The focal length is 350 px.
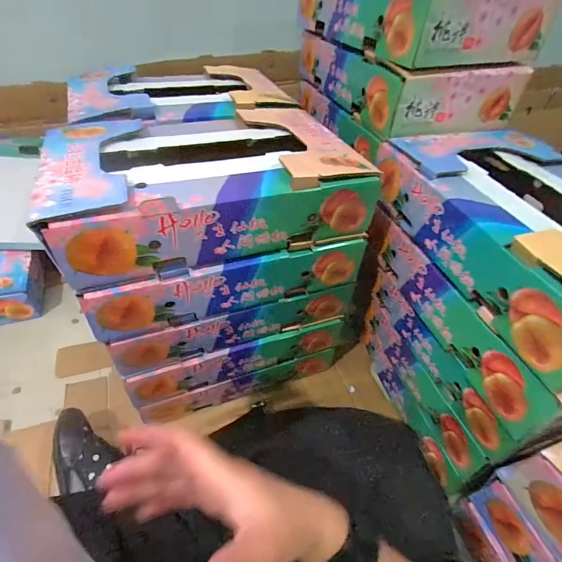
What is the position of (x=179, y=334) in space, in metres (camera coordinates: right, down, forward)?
(-0.149, 0.078, 0.517)

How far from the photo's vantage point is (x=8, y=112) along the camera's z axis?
0.851 m

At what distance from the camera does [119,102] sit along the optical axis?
55.8cm

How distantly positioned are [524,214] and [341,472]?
501 mm

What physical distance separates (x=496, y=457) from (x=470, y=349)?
161mm

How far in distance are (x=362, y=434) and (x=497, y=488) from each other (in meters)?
0.207

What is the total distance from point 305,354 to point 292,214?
357 millimetres

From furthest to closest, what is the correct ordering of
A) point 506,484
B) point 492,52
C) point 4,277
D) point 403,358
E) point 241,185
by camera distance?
1. point 4,277
2. point 403,358
3. point 492,52
4. point 506,484
5. point 241,185

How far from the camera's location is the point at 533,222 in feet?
1.495

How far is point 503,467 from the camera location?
0.473m

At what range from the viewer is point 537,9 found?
0.497 metres

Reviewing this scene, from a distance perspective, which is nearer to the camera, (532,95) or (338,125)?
(338,125)

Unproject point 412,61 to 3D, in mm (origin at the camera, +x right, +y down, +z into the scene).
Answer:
(184, -307, 492)

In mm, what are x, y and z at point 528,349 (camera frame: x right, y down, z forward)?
(259, 71, 368)

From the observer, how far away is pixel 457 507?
1.907 ft

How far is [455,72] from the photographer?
526mm

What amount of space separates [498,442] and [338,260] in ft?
1.082

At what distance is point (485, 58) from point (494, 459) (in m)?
0.584

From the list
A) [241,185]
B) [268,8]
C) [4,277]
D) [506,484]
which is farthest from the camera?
[268,8]

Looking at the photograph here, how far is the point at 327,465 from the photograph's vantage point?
63.1 cm

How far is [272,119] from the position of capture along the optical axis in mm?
543

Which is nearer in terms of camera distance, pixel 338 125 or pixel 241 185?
pixel 241 185

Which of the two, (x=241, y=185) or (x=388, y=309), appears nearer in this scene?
(x=241, y=185)
